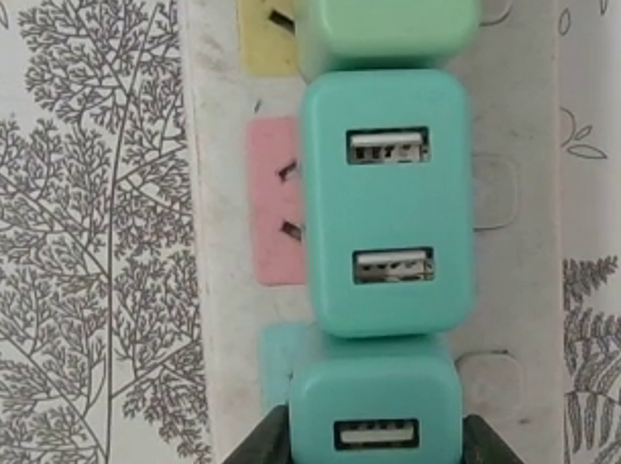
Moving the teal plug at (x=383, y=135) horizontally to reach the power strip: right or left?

right

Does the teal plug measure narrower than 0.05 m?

yes

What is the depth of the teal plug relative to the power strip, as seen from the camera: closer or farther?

closer

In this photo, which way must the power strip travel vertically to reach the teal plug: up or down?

up

